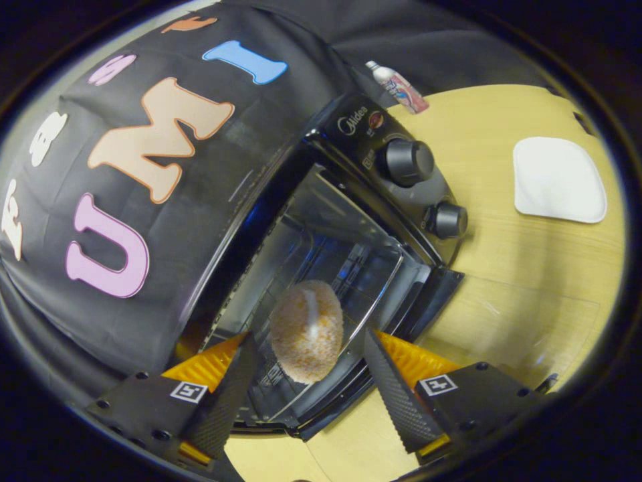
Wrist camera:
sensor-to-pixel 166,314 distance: 554mm
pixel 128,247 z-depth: 461mm
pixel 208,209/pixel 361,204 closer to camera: pixel 361,204
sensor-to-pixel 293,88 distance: 574mm
